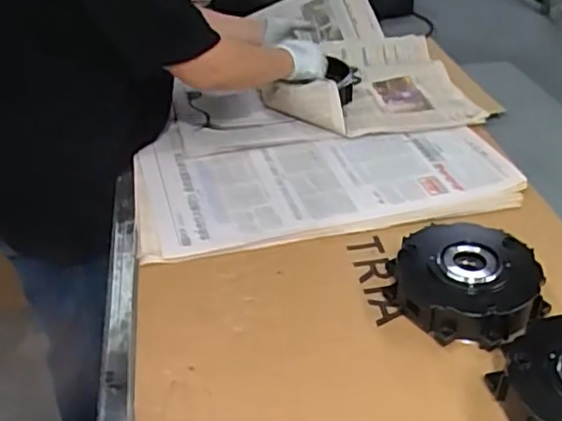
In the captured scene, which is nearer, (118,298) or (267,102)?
(118,298)

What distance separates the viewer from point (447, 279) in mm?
715

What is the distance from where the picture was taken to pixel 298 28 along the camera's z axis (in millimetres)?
1232

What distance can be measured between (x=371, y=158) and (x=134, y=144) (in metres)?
0.393

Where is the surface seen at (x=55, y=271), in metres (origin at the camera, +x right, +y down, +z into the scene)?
(-0.362, 0.099, 1.044)

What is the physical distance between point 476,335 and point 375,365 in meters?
0.118

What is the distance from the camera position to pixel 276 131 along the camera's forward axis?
42.37 inches

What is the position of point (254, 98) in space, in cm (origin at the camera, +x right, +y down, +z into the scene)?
(-4.5, -19.5, 112.5)

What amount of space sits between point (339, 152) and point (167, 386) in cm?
49.7

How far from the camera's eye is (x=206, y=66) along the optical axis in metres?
0.912

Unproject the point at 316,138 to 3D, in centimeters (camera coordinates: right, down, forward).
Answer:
(6.1, -11.8, 105.2)

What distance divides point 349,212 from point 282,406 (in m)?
0.333

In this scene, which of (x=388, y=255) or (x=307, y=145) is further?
(x=307, y=145)

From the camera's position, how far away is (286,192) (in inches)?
36.54

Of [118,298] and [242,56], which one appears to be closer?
[118,298]

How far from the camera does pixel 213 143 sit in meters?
1.040

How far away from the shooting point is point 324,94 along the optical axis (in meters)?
1.085

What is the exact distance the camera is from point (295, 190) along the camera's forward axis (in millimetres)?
926

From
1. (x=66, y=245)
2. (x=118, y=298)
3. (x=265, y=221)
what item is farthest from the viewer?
(x=66, y=245)

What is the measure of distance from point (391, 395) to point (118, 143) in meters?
0.660

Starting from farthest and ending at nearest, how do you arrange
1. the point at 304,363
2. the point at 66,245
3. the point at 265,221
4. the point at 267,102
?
1. the point at 267,102
2. the point at 66,245
3. the point at 265,221
4. the point at 304,363

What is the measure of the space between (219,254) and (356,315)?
0.661 ft

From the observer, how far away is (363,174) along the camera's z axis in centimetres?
95.4
